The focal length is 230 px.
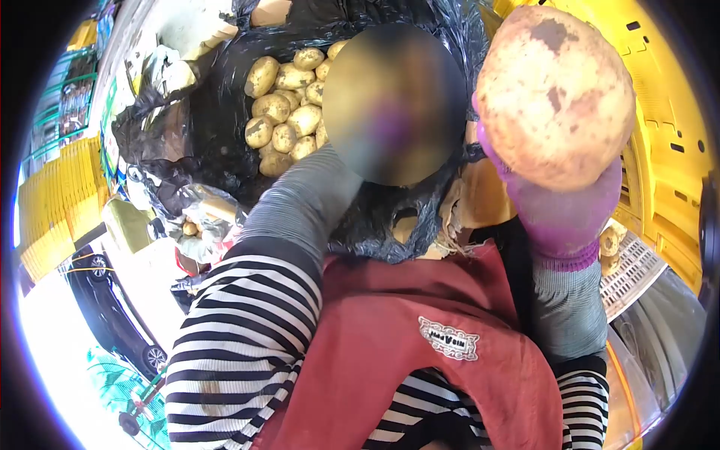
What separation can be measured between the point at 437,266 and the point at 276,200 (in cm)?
24.1

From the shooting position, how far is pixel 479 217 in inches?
10.20

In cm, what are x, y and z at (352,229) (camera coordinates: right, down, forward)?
(-2.2, 0.1, 34.6)

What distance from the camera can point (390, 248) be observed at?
0.313m

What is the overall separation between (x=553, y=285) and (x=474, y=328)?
90 mm

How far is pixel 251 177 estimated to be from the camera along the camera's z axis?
0.447 metres

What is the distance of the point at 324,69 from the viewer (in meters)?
0.459

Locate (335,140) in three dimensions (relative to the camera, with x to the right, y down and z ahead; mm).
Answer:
(-73, -203, 493)

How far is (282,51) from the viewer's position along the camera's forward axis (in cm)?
38.9

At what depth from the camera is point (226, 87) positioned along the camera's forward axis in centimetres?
36.1

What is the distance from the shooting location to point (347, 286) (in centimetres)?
35.6

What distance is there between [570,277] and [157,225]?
1.236 m

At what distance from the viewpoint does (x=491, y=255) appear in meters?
0.320

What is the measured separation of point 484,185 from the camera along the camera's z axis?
0.241 meters

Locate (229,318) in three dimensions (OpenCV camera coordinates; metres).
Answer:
(-0.091, 0.059, 0.124)
